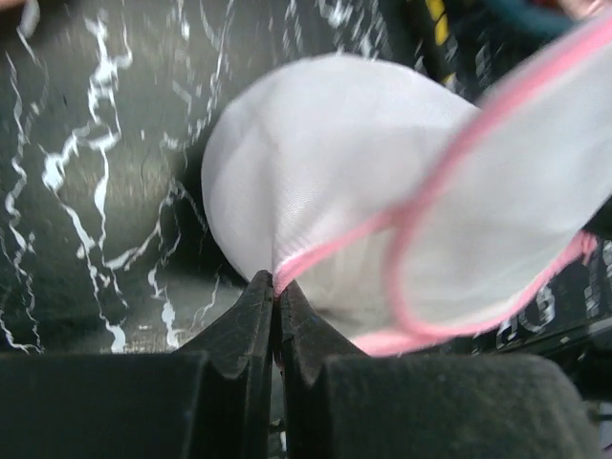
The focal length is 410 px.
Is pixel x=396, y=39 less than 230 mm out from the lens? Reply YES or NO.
NO
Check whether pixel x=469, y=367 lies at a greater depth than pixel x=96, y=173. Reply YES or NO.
NO
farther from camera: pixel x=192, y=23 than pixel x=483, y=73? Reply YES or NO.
NO
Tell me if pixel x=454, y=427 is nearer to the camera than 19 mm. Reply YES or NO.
NO
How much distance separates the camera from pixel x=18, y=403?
30 mm
